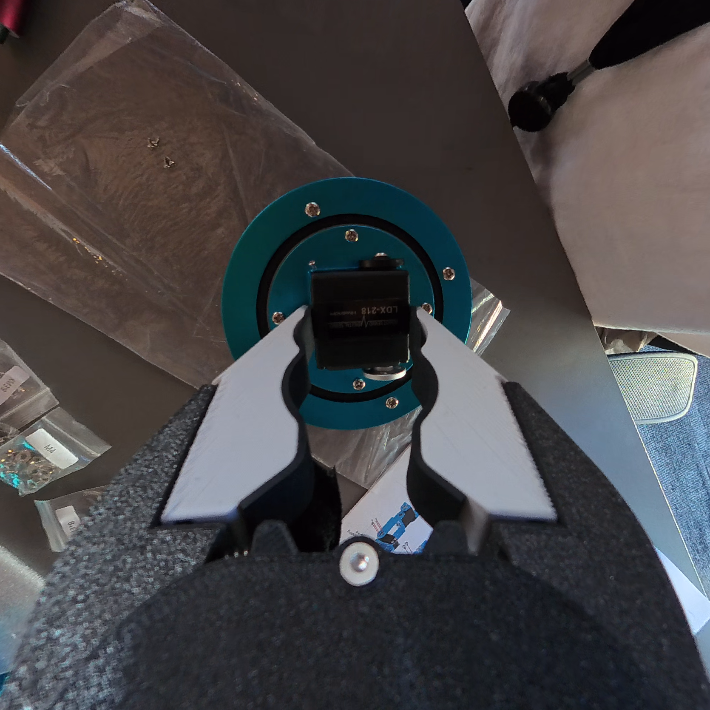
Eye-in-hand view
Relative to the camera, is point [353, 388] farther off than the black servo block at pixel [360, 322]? yes
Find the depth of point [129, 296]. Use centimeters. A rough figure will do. 21cm, roughly.
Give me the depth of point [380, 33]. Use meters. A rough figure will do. It's 0.20m away.
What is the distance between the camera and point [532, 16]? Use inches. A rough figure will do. That's 8in.
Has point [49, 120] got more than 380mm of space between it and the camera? no
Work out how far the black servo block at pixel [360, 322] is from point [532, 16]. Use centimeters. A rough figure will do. I'd say 23cm.
